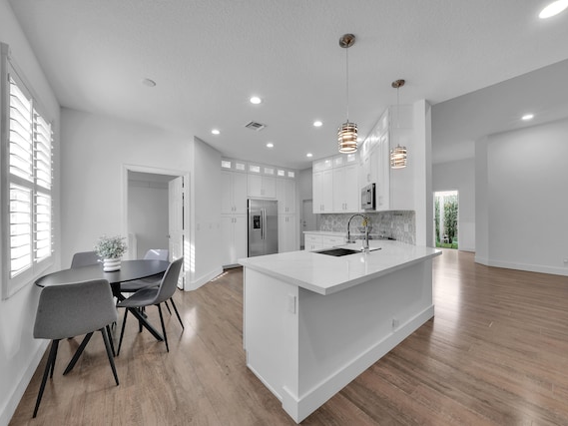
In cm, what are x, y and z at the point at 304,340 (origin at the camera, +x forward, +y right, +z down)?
(150, 14, 83)

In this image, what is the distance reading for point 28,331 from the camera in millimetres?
2020

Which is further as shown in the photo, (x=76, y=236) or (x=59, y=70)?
(x=76, y=236)

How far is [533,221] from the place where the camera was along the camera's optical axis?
462 centimetres

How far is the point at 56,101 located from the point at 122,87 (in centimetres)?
105

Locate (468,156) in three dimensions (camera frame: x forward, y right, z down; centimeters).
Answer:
(683, 562, -172)

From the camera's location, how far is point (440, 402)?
1545 millimetres

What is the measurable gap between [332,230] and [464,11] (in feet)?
16.2

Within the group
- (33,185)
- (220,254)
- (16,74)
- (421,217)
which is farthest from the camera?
(220,254)

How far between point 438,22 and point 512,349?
9.59 ft

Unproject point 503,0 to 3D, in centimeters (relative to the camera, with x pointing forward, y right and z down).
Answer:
(151, 149, -144)

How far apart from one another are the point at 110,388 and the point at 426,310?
312 centimetres

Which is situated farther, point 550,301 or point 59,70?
point 550,301

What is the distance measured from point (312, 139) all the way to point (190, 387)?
13.3ft

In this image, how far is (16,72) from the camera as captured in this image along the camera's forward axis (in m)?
1.82

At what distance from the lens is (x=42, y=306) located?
5.61 ft

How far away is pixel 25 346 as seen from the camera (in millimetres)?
1933

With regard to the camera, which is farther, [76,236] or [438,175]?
[438,175]

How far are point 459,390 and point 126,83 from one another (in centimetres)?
417

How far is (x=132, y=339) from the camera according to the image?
254 cm

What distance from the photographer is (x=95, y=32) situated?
6.23 ft

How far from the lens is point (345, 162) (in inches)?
212

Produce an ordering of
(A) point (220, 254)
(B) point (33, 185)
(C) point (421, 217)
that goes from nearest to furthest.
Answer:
(B) point (33, 185) → (C) point (421, 217) → (A) point (220, 254)
